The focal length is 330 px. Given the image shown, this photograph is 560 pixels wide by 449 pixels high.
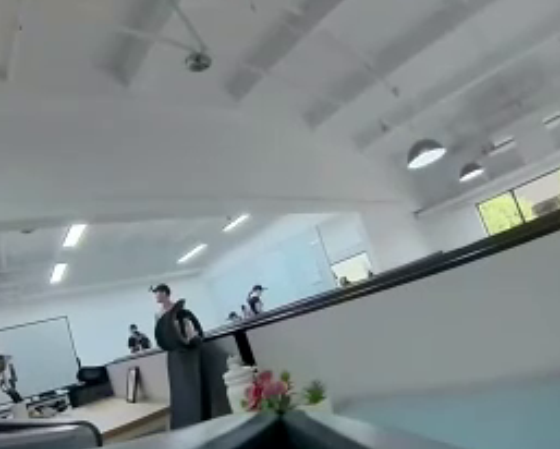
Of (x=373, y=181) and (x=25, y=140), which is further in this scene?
(x=373, y=181)

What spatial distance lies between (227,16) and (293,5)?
753mm

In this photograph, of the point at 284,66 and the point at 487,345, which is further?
the point at 284,66

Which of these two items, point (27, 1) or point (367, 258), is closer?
point (27, 1)

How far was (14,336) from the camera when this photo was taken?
304.4cm

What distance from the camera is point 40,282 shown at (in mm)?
4617

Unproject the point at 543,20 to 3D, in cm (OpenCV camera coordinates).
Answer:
(390.3, -310.8, 365.5)

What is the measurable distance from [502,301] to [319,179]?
4.468 metres

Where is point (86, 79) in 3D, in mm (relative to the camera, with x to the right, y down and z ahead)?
(-1867, -1413, 2776)

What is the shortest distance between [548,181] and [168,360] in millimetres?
6090

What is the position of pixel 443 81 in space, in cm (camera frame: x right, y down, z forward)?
(272.7, -242.7, 493.1)

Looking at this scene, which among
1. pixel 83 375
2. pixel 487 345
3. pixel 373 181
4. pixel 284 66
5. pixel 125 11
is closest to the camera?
pixel 487 345

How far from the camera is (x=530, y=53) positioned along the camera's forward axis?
4103 mm

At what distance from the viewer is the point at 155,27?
2547 millimetres

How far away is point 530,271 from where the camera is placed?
483 mm

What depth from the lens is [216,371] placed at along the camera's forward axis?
99.1 cm

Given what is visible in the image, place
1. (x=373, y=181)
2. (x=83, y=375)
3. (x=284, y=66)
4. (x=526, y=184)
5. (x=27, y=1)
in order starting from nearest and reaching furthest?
(x=27, y=1) → (x=83, y=375) → (x=284, y=66) → (x=526, y=184) → (x=373, y=181)

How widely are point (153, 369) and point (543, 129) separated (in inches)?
256.37

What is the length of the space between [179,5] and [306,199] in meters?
2.810

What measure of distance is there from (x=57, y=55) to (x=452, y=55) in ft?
16.497

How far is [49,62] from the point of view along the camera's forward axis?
7.979 ft

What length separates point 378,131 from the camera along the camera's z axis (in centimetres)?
584.0

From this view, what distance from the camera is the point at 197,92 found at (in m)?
3.699
